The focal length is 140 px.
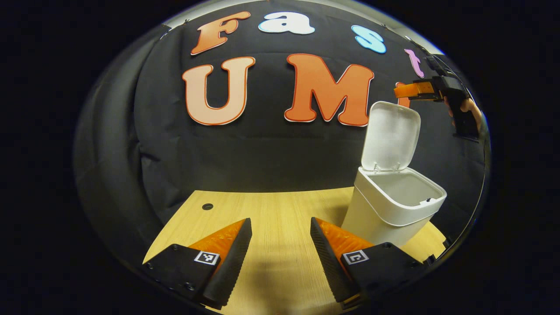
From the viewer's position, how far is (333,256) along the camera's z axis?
6.9 centimetres

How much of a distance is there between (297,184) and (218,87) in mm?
586

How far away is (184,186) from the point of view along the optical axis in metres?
0.592

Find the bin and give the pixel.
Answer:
[395,210]

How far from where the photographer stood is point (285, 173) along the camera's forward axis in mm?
620

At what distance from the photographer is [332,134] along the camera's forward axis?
533 millimetres

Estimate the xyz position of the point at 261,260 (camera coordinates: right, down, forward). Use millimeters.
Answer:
(-56, 346, 307)

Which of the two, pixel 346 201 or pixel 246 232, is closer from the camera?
pixel 246 232

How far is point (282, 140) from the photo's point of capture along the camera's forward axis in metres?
0.536

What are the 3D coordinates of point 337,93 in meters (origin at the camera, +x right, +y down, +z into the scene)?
(0.222, -0.284, 0.442)

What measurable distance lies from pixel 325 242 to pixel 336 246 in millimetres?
11

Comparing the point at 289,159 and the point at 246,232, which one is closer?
the point at 246,232

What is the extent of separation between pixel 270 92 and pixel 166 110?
43.1 centimetres

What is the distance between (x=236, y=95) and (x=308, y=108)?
0.265 metres

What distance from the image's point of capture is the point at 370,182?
0.817 ft

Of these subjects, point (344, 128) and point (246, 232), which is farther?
point (344, 128)

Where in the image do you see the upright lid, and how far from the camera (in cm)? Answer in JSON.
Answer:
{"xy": [390, 134], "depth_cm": 27.7}

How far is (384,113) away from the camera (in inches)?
10.00

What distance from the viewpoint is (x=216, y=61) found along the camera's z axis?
1.139 ft
